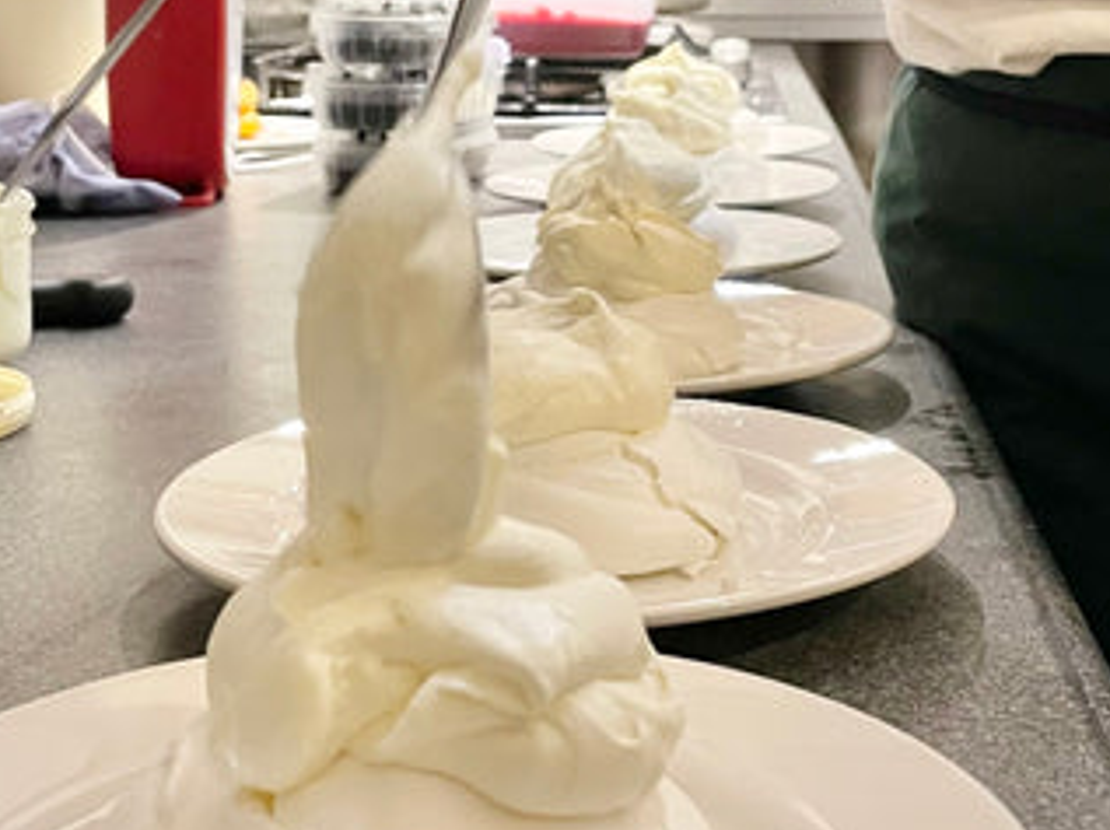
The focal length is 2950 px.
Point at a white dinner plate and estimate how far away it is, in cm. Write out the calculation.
Location: (772, 555)
Endpoints: (155, 513), (954, 513)
Apparent size = 954 - 155 = 799 px
Actual size: about 23.2 cm
Distance from the camera = focal length * actual size / apparent size = 2950 * 23.2 / 799 = 85.7 cm
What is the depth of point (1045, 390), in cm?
107.1
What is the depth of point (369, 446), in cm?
65.1
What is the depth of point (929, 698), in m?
0.783
